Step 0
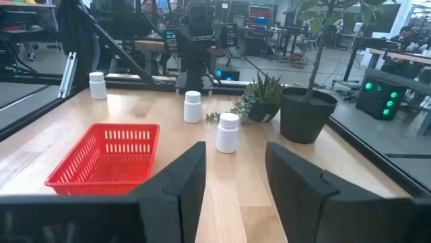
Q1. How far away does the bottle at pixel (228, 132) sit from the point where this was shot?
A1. 0.406 m

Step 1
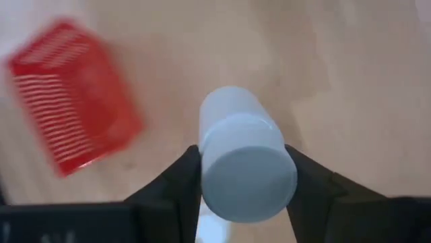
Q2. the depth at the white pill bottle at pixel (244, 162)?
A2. 0.077 m

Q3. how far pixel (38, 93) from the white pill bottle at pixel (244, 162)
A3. 0.286 m

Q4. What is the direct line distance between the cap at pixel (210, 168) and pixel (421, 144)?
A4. 0.267 m

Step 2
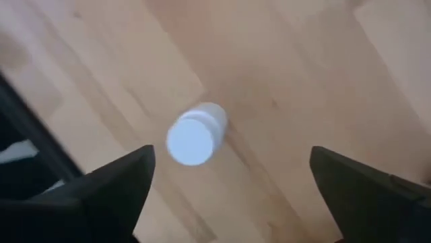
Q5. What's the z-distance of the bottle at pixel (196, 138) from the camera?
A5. 0.148 m

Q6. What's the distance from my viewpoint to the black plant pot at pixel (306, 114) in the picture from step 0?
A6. 0.444 m

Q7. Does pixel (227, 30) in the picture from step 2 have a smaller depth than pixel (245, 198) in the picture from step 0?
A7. Yes

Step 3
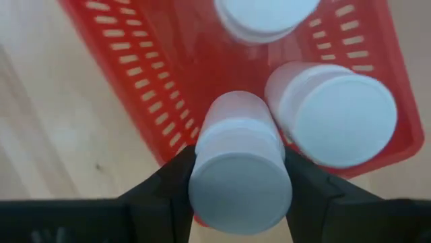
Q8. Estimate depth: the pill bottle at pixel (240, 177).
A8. 0.068 m

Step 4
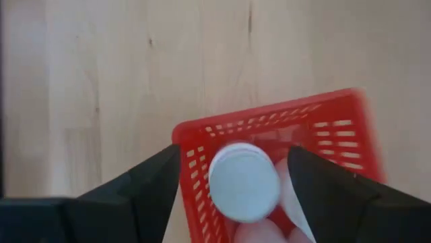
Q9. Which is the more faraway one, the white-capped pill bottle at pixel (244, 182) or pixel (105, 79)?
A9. Pixel (105, 79)

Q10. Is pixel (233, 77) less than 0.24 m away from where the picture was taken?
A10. Yes

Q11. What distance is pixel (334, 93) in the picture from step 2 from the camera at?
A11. 0.193 m

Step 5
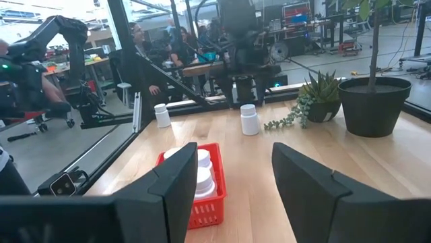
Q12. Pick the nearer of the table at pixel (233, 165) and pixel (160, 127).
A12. The table at pixel (233, 165)

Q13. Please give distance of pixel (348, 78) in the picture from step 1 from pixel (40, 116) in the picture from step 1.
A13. 0.347 m

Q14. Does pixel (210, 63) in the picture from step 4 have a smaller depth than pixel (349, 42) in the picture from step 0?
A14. Yes

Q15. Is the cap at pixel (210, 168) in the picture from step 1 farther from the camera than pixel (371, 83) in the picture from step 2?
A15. No

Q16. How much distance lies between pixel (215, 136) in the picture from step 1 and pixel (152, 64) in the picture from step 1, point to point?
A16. 0.217 m

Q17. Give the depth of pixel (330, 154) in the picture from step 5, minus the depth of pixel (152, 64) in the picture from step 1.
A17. 0.136 m

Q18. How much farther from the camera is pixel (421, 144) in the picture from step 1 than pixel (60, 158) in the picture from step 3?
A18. 0.055 m

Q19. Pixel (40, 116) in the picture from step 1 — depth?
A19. 0.248 m

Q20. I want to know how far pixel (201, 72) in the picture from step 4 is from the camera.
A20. 0.184 m

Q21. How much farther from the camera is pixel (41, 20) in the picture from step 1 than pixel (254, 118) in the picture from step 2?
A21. 0.089 m

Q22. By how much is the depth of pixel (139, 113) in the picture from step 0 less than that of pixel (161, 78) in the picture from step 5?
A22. 0.216 m

